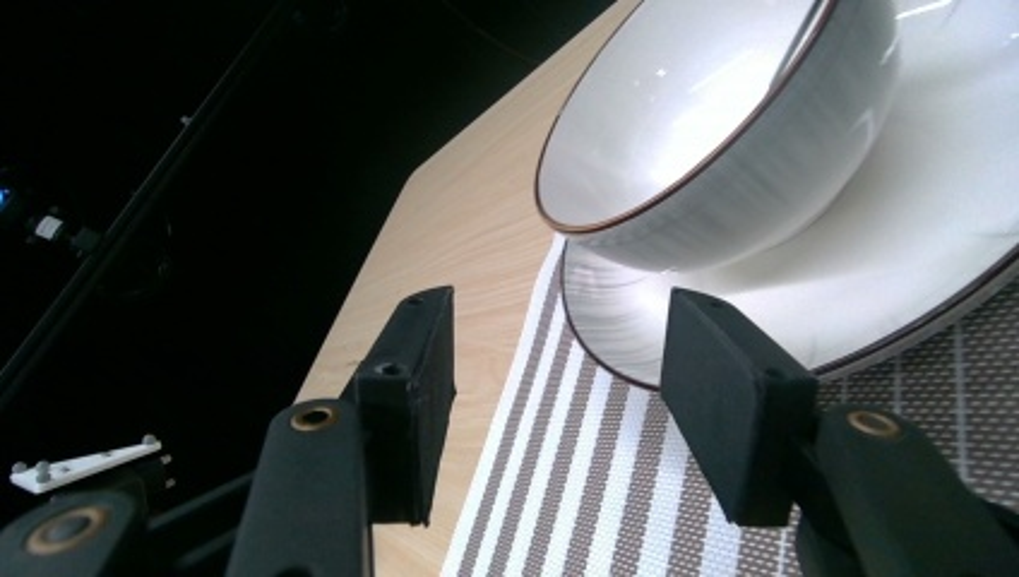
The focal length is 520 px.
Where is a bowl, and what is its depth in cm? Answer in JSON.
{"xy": [698, 102], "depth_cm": 20.3}
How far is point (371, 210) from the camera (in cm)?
143.3
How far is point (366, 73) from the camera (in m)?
1.459
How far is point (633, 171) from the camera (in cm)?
21.7
